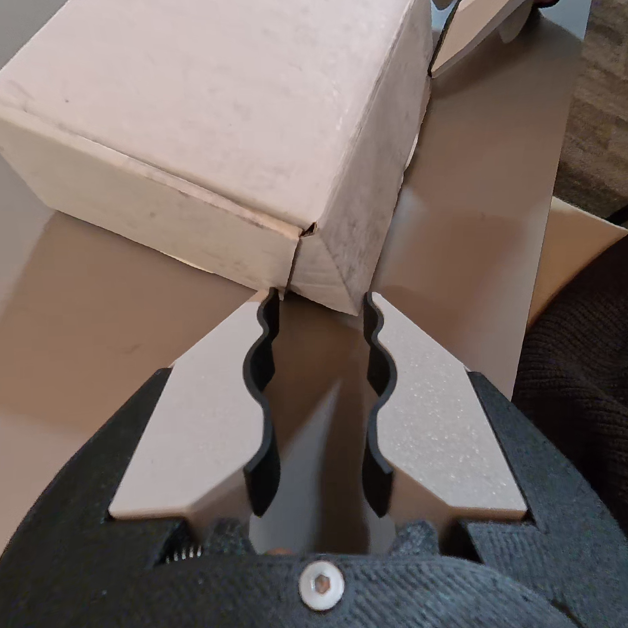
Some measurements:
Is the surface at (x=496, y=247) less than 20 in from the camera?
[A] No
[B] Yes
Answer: B
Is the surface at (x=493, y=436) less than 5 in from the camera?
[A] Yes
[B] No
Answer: A
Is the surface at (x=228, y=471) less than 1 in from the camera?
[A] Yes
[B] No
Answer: B
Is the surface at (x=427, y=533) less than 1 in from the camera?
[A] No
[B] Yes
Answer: A
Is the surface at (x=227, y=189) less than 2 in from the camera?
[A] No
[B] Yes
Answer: A
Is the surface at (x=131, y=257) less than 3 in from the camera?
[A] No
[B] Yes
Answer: A
